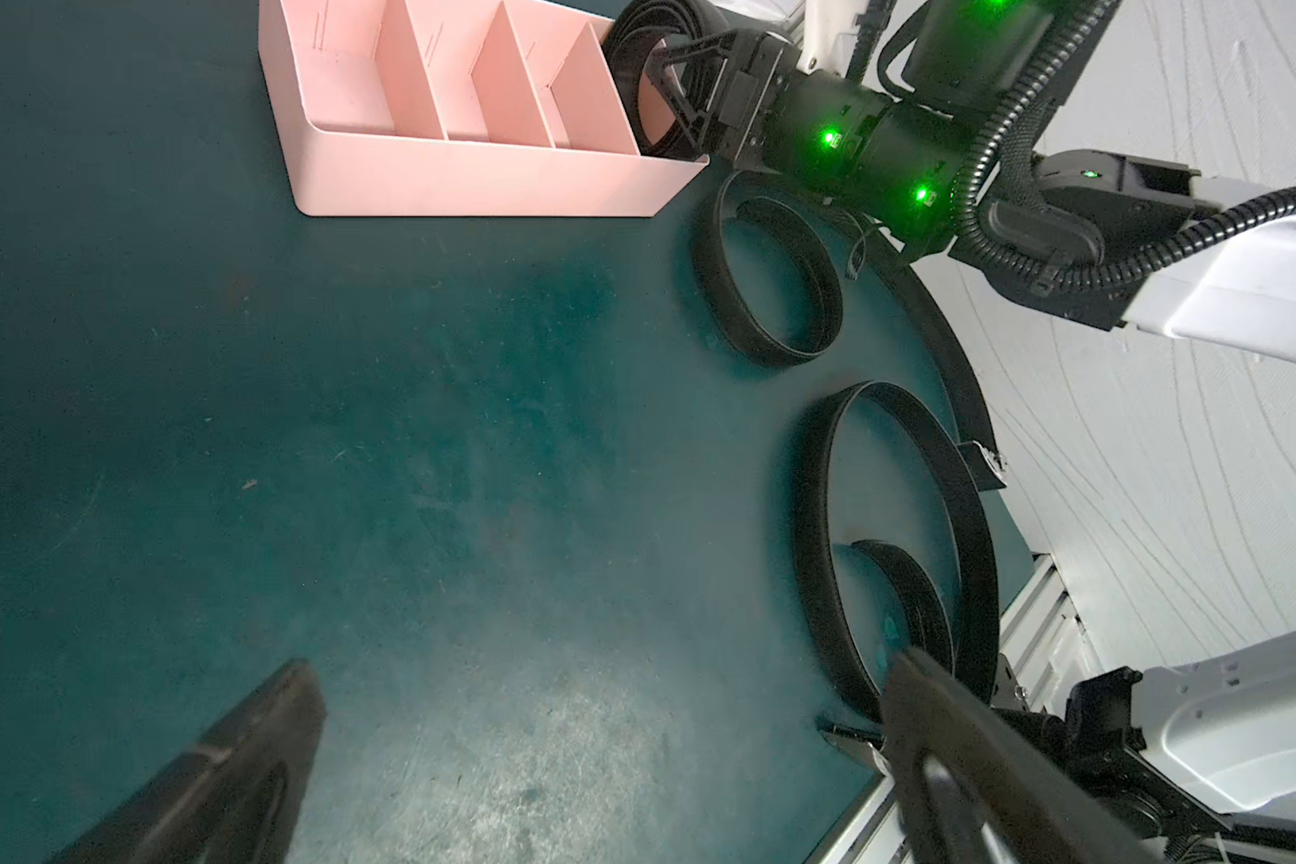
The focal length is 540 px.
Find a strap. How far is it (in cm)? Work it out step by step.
Location: (767, 212)
Endpoints: (722, 185), (809, 359)
Apparent size = √((809 − 722)² + (359 − 185)²) = 195 px
True size ≈ 17.6 cm
Depth = focal length × true size ÷ apparent size = 540 × 17.6 ÷ 195 = 48.7 cm
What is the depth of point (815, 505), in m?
0.43
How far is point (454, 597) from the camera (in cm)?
28.6
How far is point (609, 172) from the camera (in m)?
0.36
